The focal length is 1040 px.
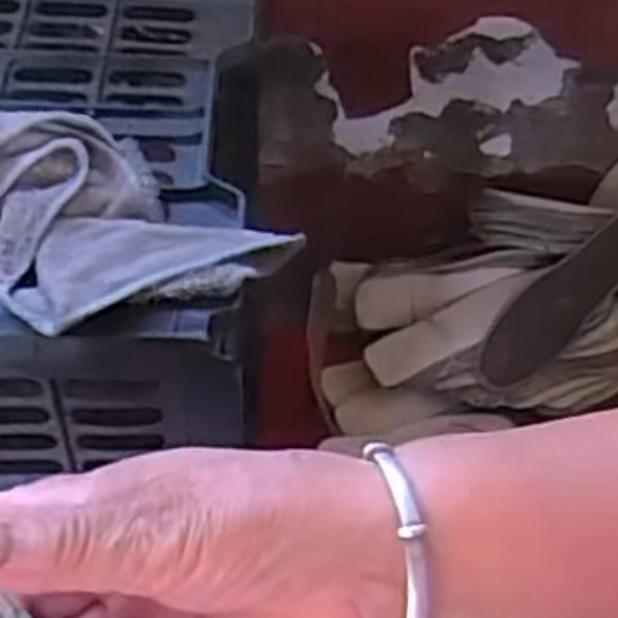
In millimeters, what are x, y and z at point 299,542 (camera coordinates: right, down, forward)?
(-3, 65, 297)

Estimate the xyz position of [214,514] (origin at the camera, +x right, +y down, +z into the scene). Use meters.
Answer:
(-0.026, 0.057, 0.295)

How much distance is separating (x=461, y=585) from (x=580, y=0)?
0.686m

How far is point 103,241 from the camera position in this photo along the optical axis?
0.471 meters

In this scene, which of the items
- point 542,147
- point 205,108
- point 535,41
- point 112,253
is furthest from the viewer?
point 542,147

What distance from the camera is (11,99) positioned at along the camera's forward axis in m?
0.584

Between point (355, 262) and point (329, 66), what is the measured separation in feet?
0.752

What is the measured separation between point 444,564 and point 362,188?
73.0 centimetres

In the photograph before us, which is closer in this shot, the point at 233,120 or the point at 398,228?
the point at 233,120

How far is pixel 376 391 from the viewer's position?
1.008 meters

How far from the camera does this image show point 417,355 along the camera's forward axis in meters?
1.008

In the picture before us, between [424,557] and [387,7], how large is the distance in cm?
65.1

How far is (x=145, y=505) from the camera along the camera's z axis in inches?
11.72

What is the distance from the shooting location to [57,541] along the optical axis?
0.283 m

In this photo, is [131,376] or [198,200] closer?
[131,376]

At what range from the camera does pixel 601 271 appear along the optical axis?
948mm

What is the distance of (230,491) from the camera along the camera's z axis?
11.84 inches

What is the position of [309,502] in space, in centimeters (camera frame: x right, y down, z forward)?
(0.0, 5.5, 30.0)

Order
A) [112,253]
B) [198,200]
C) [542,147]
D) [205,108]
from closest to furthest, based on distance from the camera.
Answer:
[112,253] < [198,200] < [205,108] < [542,147]

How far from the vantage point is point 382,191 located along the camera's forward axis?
3.325ft

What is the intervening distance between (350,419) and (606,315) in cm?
26.2

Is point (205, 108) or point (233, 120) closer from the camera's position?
point (205, 108)

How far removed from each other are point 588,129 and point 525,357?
0.228 meters
